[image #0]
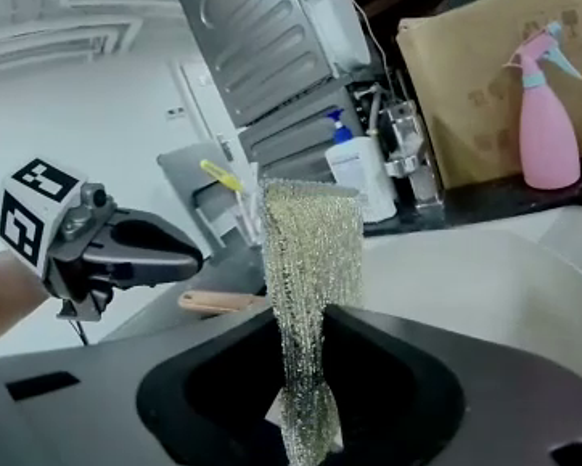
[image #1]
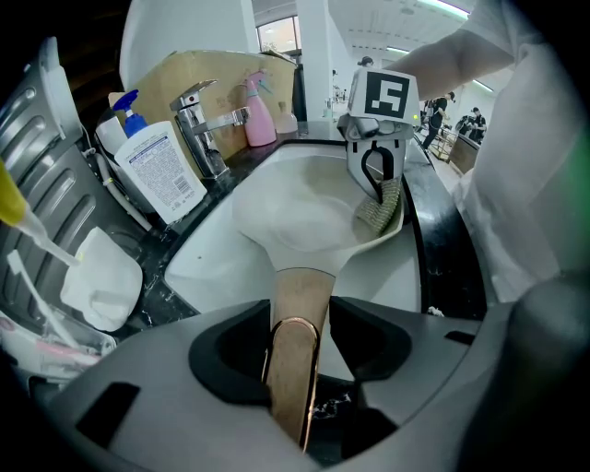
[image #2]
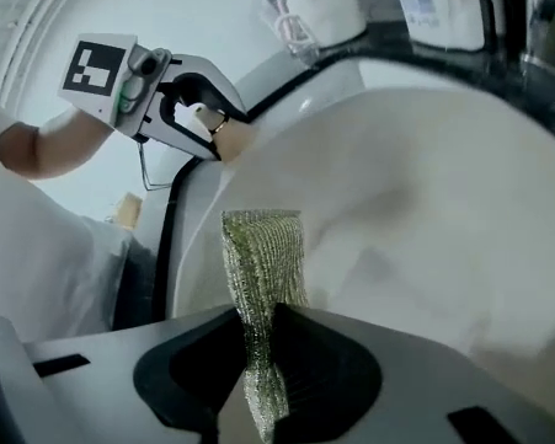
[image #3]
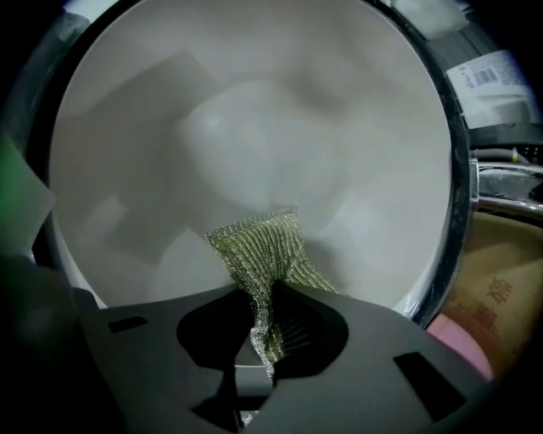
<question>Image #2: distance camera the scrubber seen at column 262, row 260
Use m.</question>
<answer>The z-distance from the camera to the scrubber seen at column 262, row 260 is 0.102 metres.</answer>
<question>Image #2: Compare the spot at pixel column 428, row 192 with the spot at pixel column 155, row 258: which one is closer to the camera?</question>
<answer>For the spot at pixel column 428, row 192 versus the spot at pixel column 155, row 258, closer to the camera is the spot at pixel column 428, row 192.</answer>
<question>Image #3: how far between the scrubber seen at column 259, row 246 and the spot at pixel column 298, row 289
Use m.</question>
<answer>A straight line from the scrubber seen at column 259, row 246 to the spot at pixel column 298, row 289 would be 0.044 metres long.</answer>
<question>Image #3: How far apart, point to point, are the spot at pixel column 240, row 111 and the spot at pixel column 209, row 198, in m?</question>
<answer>The straight-line distance between the spot at pixel column 240, row 111 and the spot at pixel column 209, row 198 is 0.088 metres.</answer>
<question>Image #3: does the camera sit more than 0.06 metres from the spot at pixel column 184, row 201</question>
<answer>yes</answer>
